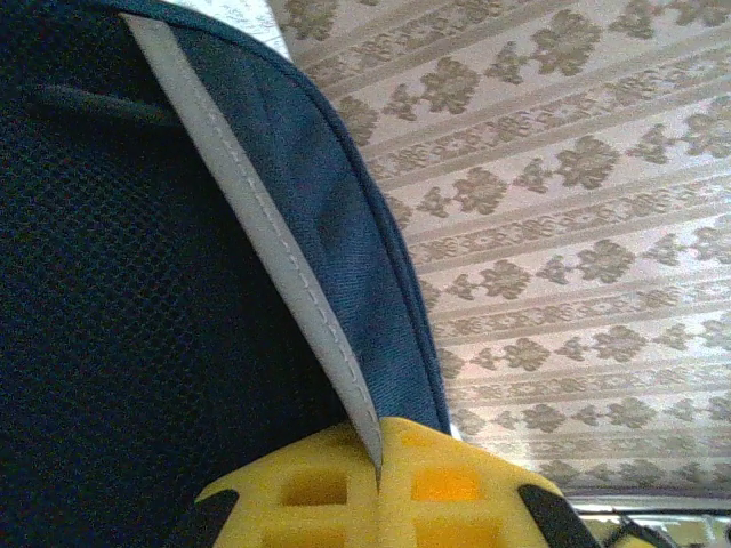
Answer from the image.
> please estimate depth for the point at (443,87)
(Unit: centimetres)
55.1 centimetres
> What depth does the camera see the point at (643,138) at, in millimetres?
517 millimetres
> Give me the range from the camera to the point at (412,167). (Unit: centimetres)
61.2 centimetres
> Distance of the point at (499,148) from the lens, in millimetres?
568 millimetres
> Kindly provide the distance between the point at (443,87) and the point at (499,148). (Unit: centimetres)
10.5 centimetres
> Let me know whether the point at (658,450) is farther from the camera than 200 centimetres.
no
